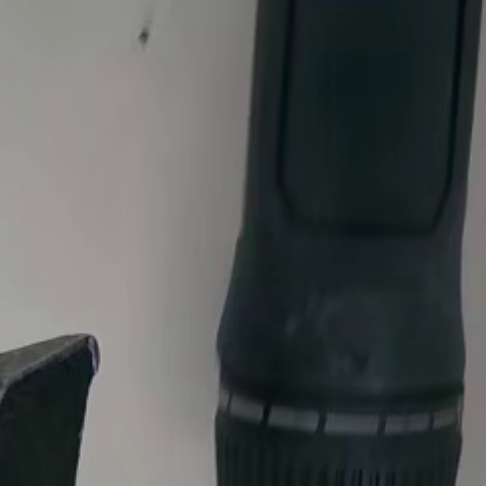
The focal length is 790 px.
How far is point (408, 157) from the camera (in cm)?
10.3
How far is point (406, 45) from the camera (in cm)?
10.2
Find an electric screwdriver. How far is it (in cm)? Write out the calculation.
Pixel: (340, 332)
Edge pixels: (233, 263), (458, 275)
Apparent size = sqrt((458 - 233)**2 + (275 - 263)**2) = 225 px
True size ~ 3.1 cm
Distance from the camera = focal length * true size / apparent size = 790 * 3.1 / 225 = 10.9 cm
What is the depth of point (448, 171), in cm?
10.5
